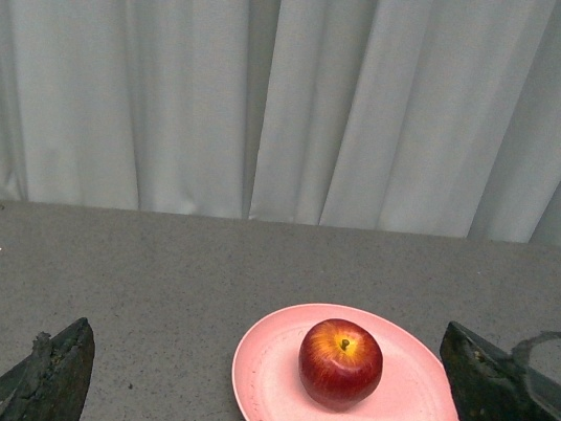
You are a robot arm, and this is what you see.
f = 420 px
[request] Looking at the wrist camera feed, what's the up/down separation between the apple and the gripper's pointing line?
[reply] Down 202 millimetres
[request] How far is the apple laterally from where the fingertips are?
[reply] Right 94 millimetres
[request] At what distance from the camera does the apple appear?
[reply] Roughly 382 millimetres
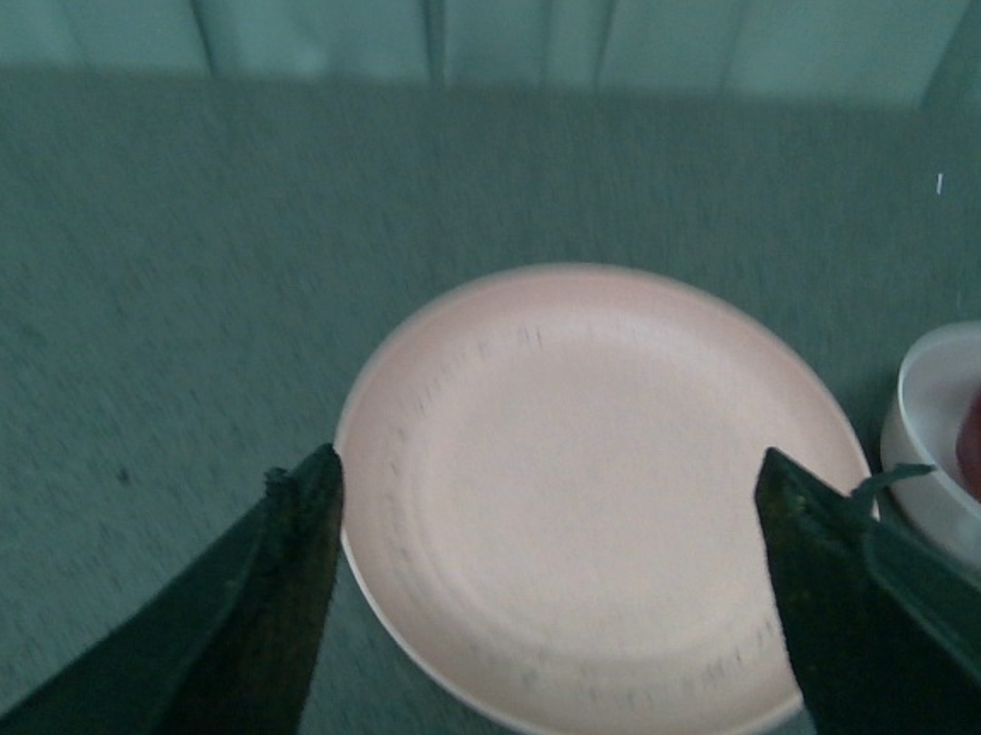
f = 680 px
[request] How far is the plate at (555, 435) laterally from where the fingertips are?
[reply] Right 27 millimetres
[request] At what distance from the camera does the bowl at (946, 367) appear?
[reply] Roughly 328 millimetres
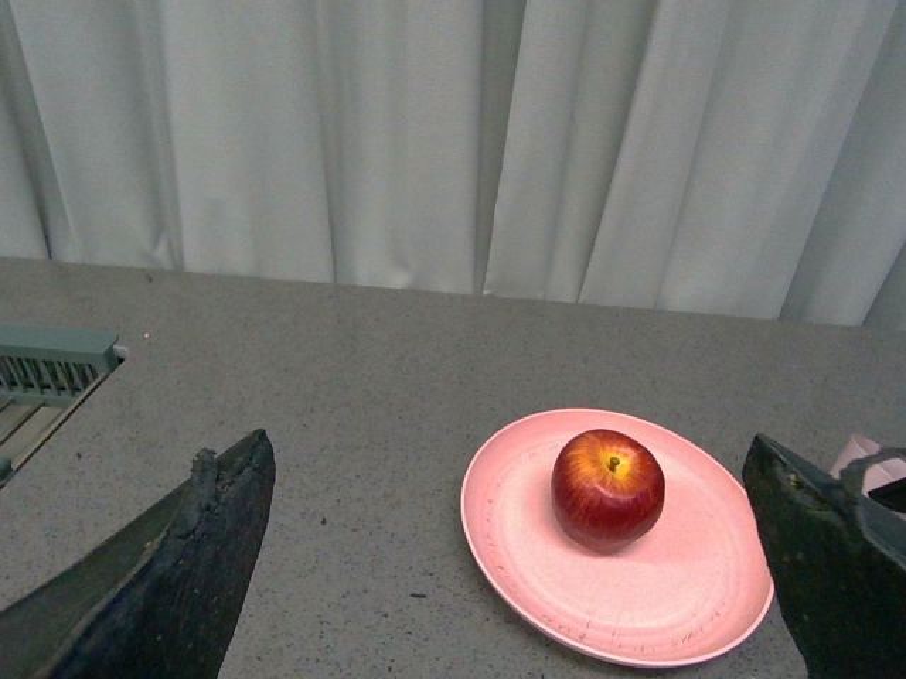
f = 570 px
[request] How far is the apple laterally from where the fingertips are?
[reply] Right 96 millimetres
[request] At what distance from the camera does the apple appear?
[reply] Roughly 380 millimetres
